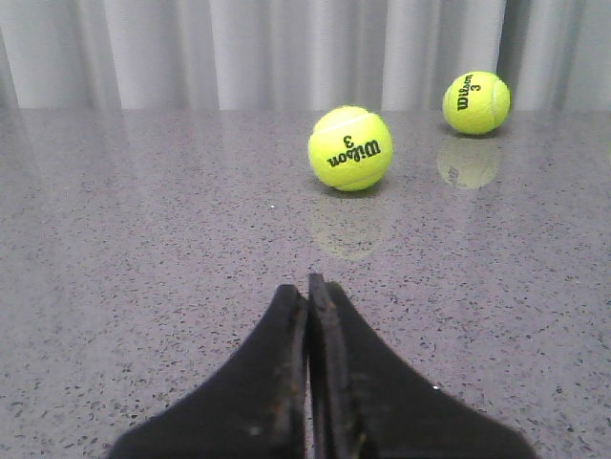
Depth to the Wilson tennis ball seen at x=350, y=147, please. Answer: 13.9 inches
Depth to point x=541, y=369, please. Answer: 8.1 inches
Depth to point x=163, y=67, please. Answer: 25.6 inches
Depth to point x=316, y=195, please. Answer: 15.0 inches
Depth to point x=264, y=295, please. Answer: 10.2 inches
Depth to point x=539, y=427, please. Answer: 7.1 inches
